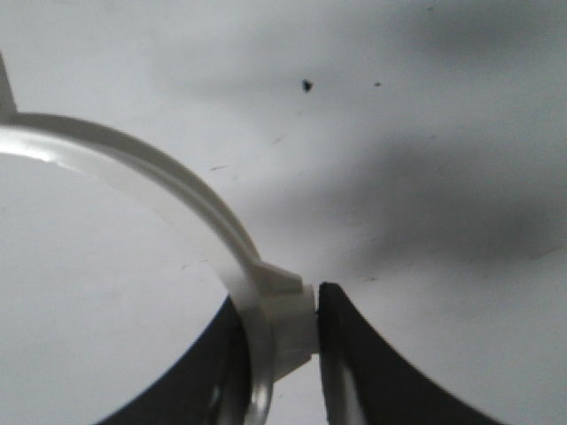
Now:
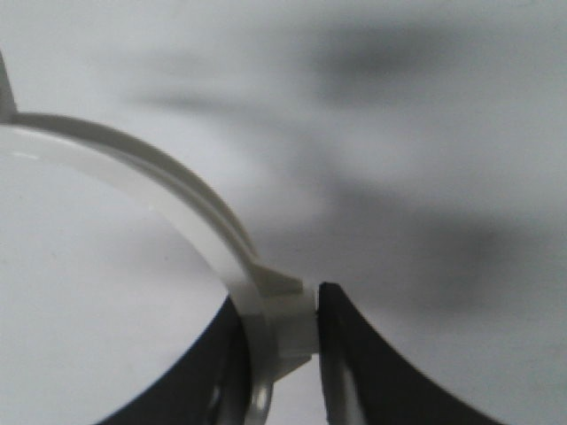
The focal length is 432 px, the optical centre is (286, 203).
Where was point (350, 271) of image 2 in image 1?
out of view
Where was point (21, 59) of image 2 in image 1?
out of view
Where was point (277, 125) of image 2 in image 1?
out of view
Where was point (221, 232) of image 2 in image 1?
moved
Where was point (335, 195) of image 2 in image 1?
out of view
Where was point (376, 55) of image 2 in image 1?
out of view
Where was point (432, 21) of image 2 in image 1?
out of view
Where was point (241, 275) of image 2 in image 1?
moved
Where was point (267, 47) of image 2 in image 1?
out of view
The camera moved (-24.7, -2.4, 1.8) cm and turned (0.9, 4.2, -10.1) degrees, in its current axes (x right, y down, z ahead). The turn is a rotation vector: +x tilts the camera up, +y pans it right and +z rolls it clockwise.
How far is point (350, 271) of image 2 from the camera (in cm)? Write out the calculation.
Match in image 1: out of view, so can't triangulate
Depth ≈ 19.1 cm
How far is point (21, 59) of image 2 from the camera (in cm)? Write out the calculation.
Match in image 1: out of view, so can't triangulate
Depth ≈ 16.3 cm
